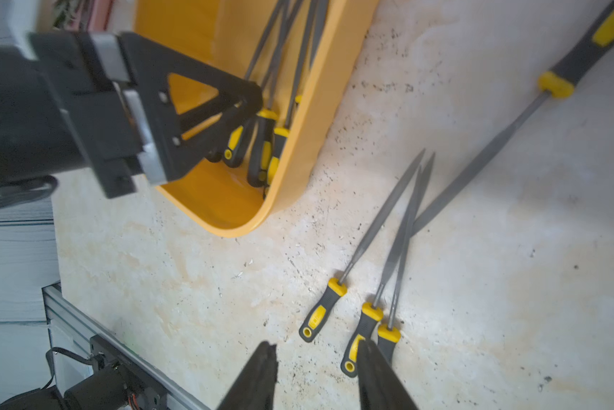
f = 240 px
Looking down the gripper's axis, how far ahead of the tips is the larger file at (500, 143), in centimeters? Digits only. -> 8.3
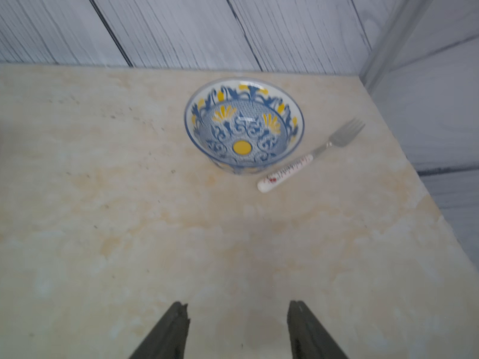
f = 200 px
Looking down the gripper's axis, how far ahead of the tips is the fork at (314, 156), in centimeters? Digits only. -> 17.4
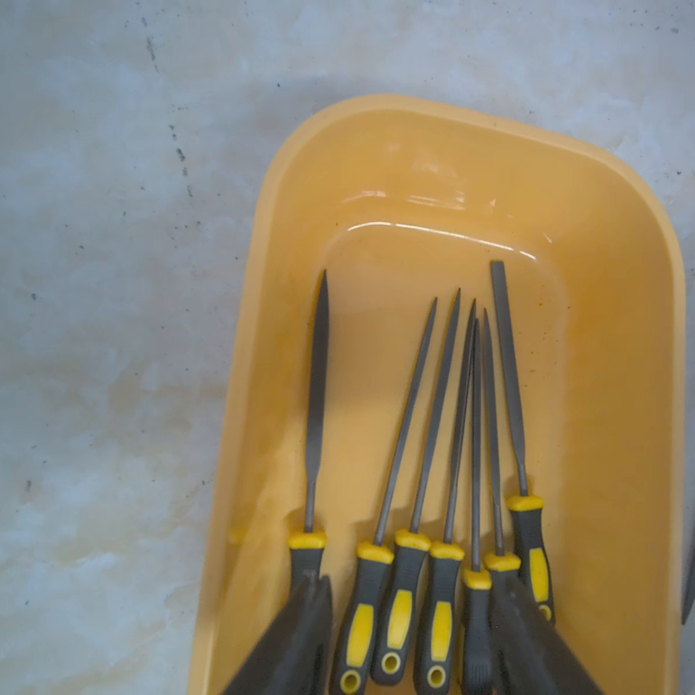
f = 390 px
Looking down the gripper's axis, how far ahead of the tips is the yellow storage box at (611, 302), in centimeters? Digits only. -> 11.0
